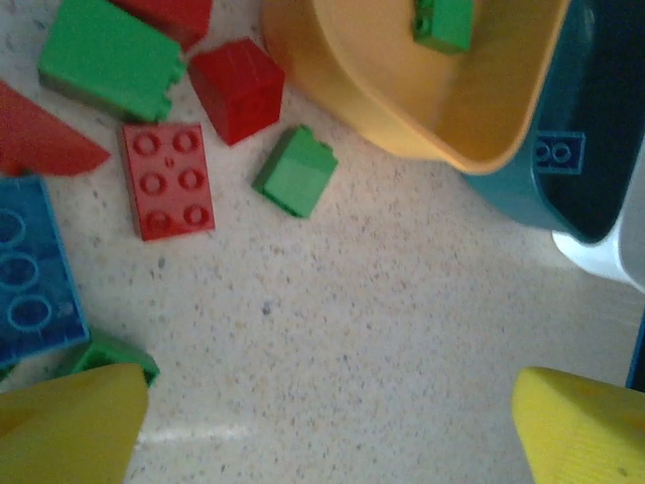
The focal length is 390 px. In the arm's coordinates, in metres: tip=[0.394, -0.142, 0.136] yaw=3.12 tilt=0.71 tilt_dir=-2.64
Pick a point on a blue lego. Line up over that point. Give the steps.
Blue lego: pixel (41, 313)
Going straight down, the gripper lands at: (178, 282)
Offset right in the image ≈ -0.055 m
Offset up in the image ≈ 0.000 m
Image right, in the arm's axes = (cos(yaw), sin(yaw)) = (cos(3.12), sin(3.12)) = (-1.000, 0.022)
Image up, in the arm's axes = (-sin(yaw), cos(yaw)) = (-0.022, -1.000)
Move = offset right · image right + offset up · image up = -0.055 · (-1.000, 0.022) + 0.000 · (-0.022, -1.000) = (0.055, -0.001) m
New position = tip + move = (0.394, -0.142) + (0.055, -0.001) = (0.449, -0.143) m
Distance to move = √(0.055² + (-0.001)²) = 0.055 m
Lined up to begin with (within 0.02 m)? 0.055 ≥ 0.02, so no
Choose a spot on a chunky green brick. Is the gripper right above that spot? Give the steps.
Chunky green brick: pixel (294, 176)
Going straight down, the gripper lands at: (178, 282)
Offset right in the image ≈ 0.058 m
Offset up in the image ≈ 0.051 m
Image right, in the arm's axes = (cos(yaw), sin(yaw)) = (cos(3.12), sin(3.12)) = (-1.000, 0.022)
Image up, in the arm's axes = (-sin(yaw), cos(yaw)) = (-0.022, -1.000)
Move = offset right · image right + offset up · image up = 0.058 · (-1.000, 0.022) + 0.051 · (-0.022, -1.000) = (-0.059, -0.050) m
New position = tip + move = (0.394, -0.142) + (-0.059, -0.050) = (0.335, -0.192) m
Distance to move = √((-0.059)² + (-0.050)²) = 0.077 m
Lined up (within 0.02 m)? 0.077 ≥ 0.02, so no
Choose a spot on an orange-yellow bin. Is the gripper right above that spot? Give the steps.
Orange-yellow bin: pixel (421, 103)
Going straight down, the gripper lands at: (178, 282)
Offset right in the image ≈ 0.161 m
Offset up in the image ≈ 0.101 m
Image right, in the arm's axes = (cos(yaw), sin(yaw)) = (cos(3.12), sin(3.12)) = (-1.000, 0.022)
Image up, in the arm's axes = (-sin(yaw), cos(yaw)) = (-0.022, -1.000)
Move = offset right · image right + offset up · image up = 0.161 · (-1.000, 0.022) + 0.101 · (-0.022, -1.000) = (-0.163, -0.097) m
New position = tip + move = (0.394, -0.142) + (-0.163, -0.097) = (0.231, -0.239) m
Distance to move = √((-0.163)² + (-0.097)²) = 0.190 m
Lined up (within 0.02 m)? 0.190 ≥ 0.02, so no
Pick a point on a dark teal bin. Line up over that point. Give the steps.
Dark teal bin: pixel (592, 98)
Going straight down, the gripper lands at: (178, 282)
Offset right in the image ≈ 0.376 m
Offset up in the image ≈ 0.129 m
Image right, in the arm's axes = (cos(yaw), sin(yaw)) = (cos(3.12), sin(3.12)) = (-1.000, 0.022)
Image up, in the arm's axes = (-sin(yaw), cos(yaw)) = (-0.022, -1.000)
Move = offset right · image right + offset up · image up = 0.376 · (-1.000, 0.022) + 0.129 · (-0.022, -1.000) = (-0.379, -0.121) m
New position = tip + move = (0.394, -0.142) + (-0.379, -0.121) = (0.015, -0.263) m
Distance to move = √((-0.379)² + (-0.121)²) = 0.398 m
Lined up to begin with (within 0.02 m)? 0.398 ≥ 0.02, so no
